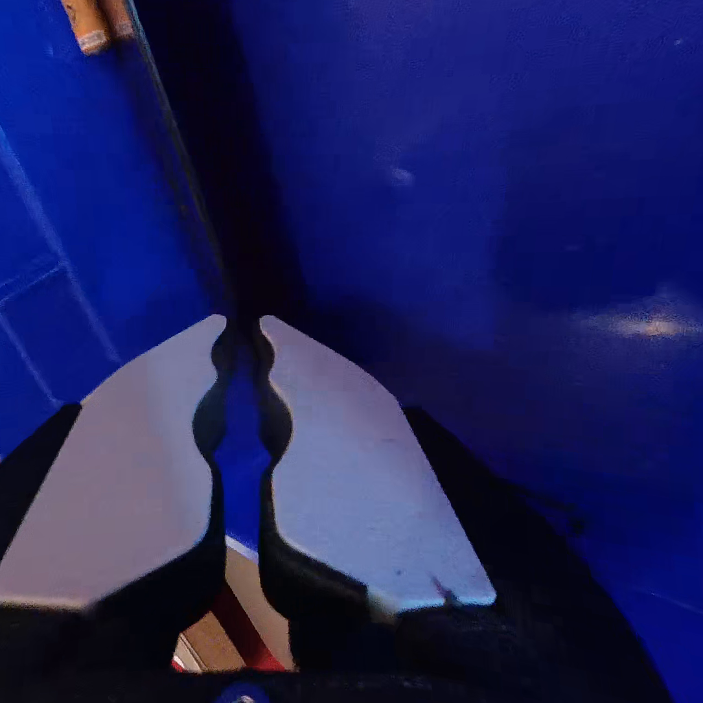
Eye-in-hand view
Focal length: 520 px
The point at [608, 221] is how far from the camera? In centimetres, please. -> 12.2
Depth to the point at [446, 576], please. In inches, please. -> 2.8
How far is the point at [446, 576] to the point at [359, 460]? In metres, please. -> 0.022
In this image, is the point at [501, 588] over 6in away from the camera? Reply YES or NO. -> NO
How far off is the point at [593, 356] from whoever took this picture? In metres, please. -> 0.141
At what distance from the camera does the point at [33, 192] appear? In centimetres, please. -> 12.8
